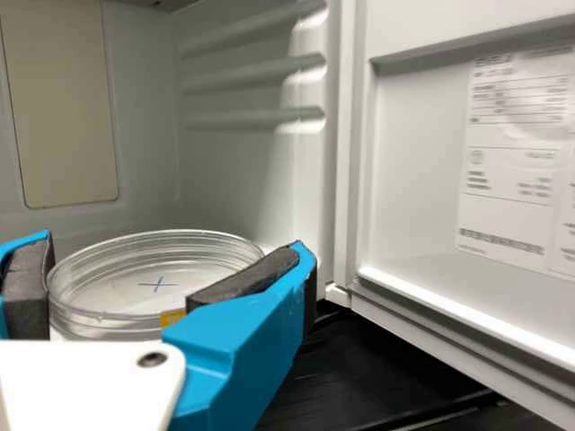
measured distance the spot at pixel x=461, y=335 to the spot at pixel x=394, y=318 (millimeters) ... 62
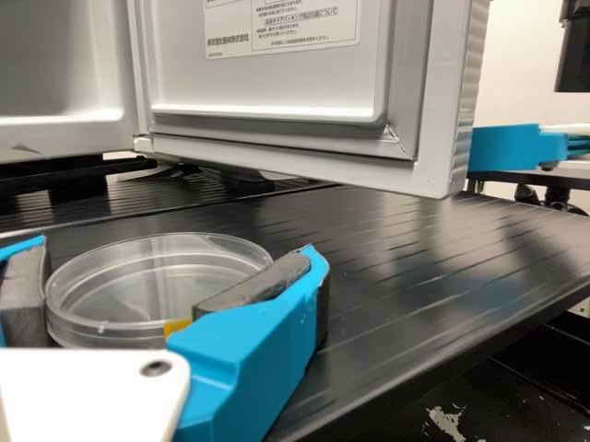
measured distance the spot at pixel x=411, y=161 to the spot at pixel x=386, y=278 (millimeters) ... 66
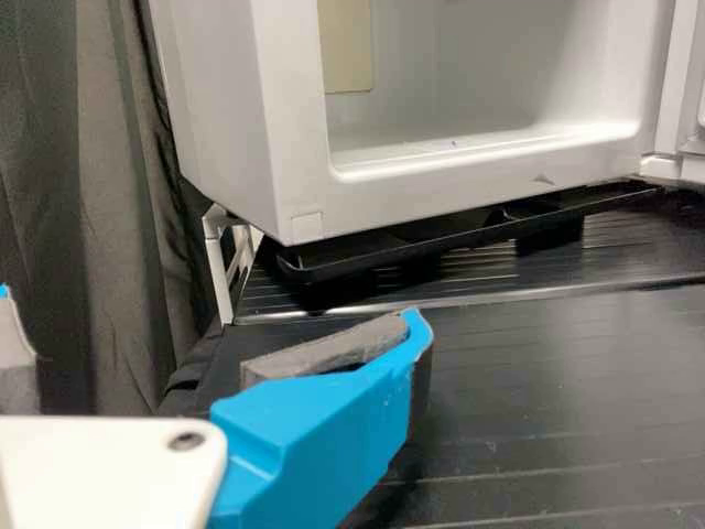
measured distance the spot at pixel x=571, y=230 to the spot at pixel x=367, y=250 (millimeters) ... 185
